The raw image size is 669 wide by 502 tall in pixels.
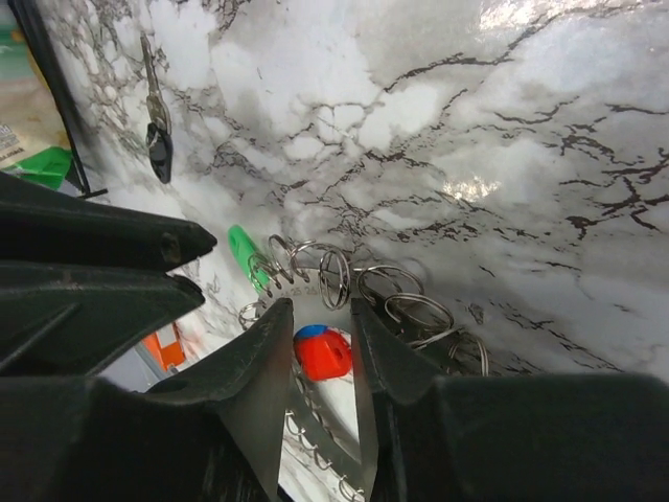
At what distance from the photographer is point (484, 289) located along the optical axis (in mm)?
119

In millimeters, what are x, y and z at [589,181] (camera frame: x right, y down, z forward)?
(54, -15, 88)

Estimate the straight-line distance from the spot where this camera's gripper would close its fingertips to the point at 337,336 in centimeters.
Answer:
4.6

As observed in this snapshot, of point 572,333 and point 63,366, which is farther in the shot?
point 63,366

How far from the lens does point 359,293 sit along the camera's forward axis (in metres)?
0.163

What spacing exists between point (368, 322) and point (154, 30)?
19.4cm

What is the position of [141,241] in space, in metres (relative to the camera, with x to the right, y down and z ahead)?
(-0.067, -0.004, 0.140)

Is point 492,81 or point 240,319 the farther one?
point 240,319

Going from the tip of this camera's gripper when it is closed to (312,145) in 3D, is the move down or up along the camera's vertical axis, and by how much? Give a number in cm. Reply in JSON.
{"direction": "up", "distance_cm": 5.9}

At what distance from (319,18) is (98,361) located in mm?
135

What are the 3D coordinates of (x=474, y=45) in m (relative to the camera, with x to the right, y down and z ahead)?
(0.032, -0.048, 0.095)

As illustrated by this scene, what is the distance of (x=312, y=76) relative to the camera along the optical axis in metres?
0.138

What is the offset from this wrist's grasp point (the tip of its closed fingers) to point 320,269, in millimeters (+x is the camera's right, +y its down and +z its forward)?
(-1, -13, 23)

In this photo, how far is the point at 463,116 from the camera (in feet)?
0.339

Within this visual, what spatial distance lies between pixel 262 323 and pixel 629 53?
4.01 inches

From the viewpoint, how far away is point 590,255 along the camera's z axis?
0.307 feet

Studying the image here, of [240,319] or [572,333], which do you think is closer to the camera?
[572,333]

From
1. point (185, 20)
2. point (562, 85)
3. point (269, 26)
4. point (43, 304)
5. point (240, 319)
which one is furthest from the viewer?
point (240, 319)

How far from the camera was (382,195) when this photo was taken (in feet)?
0.444

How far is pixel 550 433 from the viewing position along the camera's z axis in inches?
1.21

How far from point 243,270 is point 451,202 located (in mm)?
157

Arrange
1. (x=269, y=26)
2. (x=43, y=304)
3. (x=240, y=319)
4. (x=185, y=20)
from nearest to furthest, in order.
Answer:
(x=43, y=304)
(x=269, y=26)
(x=185, y=20)
(x=240, y=319)

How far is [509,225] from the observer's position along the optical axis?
0.106 metres

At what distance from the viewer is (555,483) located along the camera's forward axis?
1.13 inches

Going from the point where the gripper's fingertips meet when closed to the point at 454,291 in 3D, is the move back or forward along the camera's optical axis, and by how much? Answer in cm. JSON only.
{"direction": "back", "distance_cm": 2.1}

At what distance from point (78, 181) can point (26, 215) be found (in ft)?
1.147

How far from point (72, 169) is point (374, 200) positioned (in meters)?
0.416
